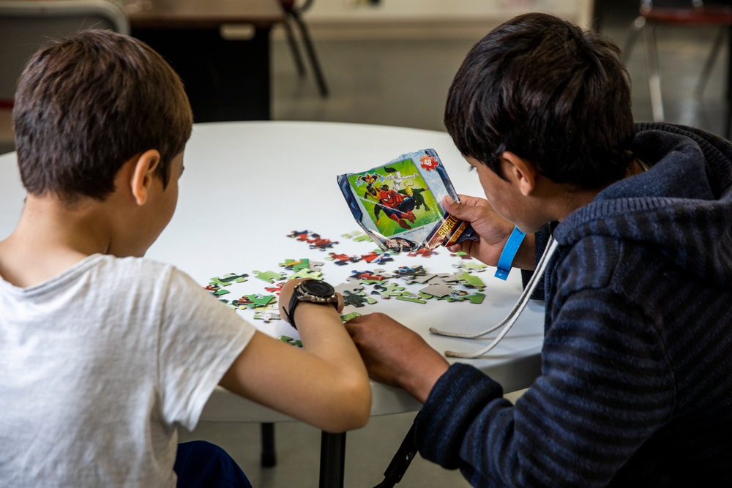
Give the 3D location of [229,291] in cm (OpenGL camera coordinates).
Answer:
(-20, -7, -112)

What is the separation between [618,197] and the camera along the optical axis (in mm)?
888

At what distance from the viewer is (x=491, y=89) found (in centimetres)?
95

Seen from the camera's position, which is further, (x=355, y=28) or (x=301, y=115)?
(x=355, y=28)

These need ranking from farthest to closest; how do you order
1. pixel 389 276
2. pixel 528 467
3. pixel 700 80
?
1. pixel 700 80
2. pixel 389 276
3. pixel 528 467

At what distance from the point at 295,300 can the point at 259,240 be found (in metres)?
0.33

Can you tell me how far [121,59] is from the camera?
2.96ft

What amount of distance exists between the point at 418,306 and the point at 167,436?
40cm

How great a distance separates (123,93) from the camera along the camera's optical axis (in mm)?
884

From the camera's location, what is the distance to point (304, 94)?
5.73m

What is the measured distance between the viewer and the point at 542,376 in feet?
2.76

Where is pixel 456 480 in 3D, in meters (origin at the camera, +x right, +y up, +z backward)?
(0.23, -0.61, -2.00)

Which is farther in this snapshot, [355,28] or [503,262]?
[355,28]

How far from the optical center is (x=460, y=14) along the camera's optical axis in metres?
7.60

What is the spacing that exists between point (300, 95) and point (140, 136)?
16.1 ft

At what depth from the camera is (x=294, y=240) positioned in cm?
132

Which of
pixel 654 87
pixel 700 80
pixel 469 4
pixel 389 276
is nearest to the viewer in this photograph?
pixel 389 276

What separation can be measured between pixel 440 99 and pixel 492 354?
4.79 m

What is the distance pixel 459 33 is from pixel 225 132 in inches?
243

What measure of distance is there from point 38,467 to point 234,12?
2.82m

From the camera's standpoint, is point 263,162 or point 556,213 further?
point 263,162

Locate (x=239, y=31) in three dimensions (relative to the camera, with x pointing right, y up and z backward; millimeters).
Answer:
(-1229, 2074, -7527)

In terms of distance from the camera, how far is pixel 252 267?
1202 mm
